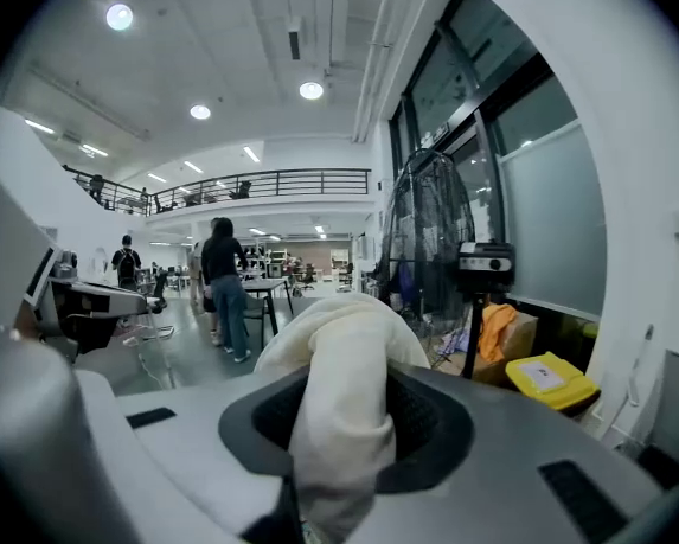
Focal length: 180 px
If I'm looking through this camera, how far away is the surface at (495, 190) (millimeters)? 1168mm.
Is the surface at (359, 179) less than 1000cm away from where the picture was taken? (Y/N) Y.
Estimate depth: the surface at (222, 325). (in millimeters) 1744mm.
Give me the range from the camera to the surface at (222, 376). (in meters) 1.424m.
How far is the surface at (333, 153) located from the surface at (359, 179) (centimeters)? 118.9cm.
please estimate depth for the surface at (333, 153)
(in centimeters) 496.0cm.
